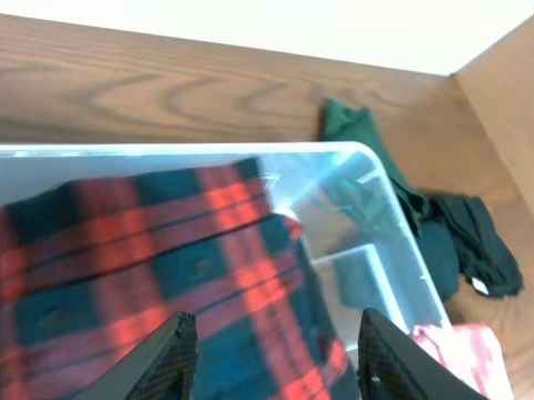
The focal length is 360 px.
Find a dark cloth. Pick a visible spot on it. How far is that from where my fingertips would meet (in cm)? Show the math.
Where the fingertips would meet: at (264, 328), depth ≈ 9.5 cm
Dark cloth: at (486, 260), depth ≈ 59.0 cm
Ahead = object depth - fingertip depth = 59.0 - 9.5 = 49.5 cm
Right of the fingertips ≈ 36.2 cm
Down from the fingertips ≈ 6.5 cm
Distance = sqrt(ahead^2 + right^2 + down^2) = sqrt(49.5^2 + 36.2^2 + 6.5^2) = 61.7 cm
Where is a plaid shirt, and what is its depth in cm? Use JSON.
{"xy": [124, 250], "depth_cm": 20.7}
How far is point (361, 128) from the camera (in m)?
0.546
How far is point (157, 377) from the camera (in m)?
0.069
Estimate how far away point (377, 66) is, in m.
0.761
